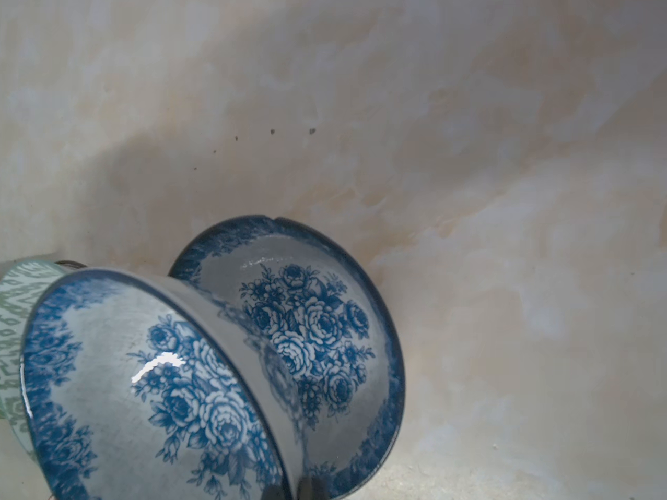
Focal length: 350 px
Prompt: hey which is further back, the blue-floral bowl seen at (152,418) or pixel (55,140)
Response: That's pixel (55,140).

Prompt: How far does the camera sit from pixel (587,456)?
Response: Maybe 16.2 centimeters.

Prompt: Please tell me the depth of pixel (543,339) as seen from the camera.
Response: Approximately 16.4 centimeters.

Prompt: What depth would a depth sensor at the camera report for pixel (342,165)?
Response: Pixel (342,165) sits about 18.3 centimeters away.

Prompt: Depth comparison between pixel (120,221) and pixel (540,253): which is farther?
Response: Pixel (120,221) is the more distant one.

